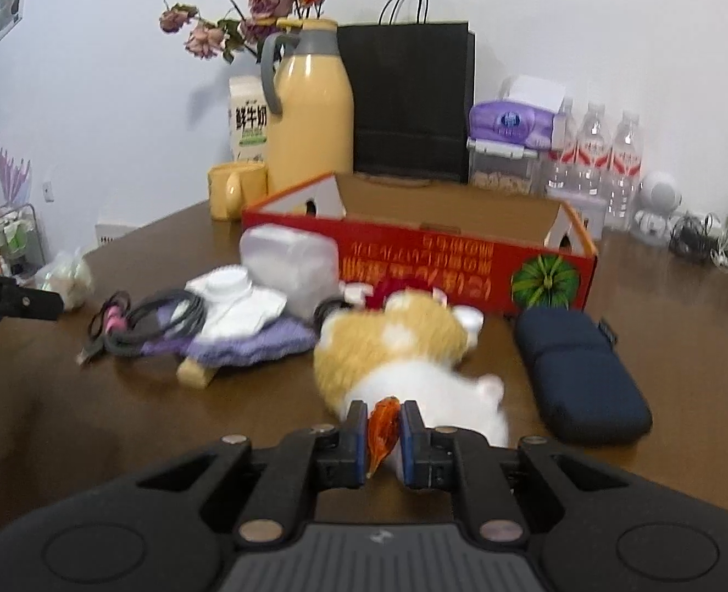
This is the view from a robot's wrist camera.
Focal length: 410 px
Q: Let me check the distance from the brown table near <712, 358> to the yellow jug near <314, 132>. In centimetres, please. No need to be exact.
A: About 58 cm
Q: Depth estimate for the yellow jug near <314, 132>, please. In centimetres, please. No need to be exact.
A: About 57 cm
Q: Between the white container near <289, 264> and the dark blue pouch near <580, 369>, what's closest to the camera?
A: The dark blue pouch
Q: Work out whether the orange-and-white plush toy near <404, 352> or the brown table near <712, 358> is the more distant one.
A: The brown table
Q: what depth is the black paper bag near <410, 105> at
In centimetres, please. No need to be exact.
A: About 63 cm
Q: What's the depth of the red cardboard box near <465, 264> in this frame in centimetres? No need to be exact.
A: About 33 cm
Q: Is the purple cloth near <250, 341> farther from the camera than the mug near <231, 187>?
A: No
